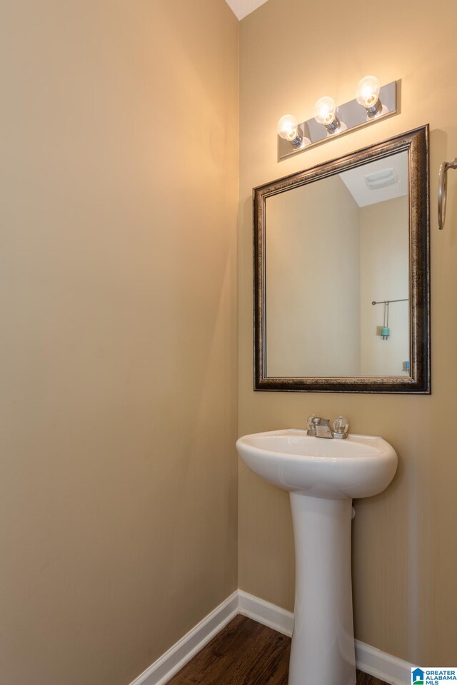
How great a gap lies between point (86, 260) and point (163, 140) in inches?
23.8

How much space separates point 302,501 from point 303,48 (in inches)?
71.8

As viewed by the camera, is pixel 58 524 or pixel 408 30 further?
pixel 408 30

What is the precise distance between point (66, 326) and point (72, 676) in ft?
3.15

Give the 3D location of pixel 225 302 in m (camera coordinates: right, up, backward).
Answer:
(-0.01, 0.18, -1.71)

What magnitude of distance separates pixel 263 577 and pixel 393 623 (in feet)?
1.78

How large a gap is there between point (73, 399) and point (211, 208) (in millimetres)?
1008

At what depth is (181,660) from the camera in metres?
1.38

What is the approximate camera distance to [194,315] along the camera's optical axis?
4.98 ft

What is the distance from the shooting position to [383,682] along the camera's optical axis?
51.9 inches

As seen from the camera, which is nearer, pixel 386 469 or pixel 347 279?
pixel 386 469

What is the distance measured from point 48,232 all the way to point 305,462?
95cm

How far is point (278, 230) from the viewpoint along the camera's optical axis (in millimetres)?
1684

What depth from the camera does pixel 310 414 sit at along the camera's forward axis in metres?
1.53

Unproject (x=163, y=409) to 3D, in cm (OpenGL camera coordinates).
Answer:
(-23, -24, -135)

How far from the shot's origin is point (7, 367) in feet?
3.00

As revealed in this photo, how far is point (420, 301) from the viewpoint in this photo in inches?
50.6

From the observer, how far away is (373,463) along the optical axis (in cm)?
106

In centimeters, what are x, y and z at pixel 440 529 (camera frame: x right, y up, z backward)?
(69, -61, -123)

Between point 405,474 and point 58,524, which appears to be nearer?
point 58,524

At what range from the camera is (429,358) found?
1264 mm
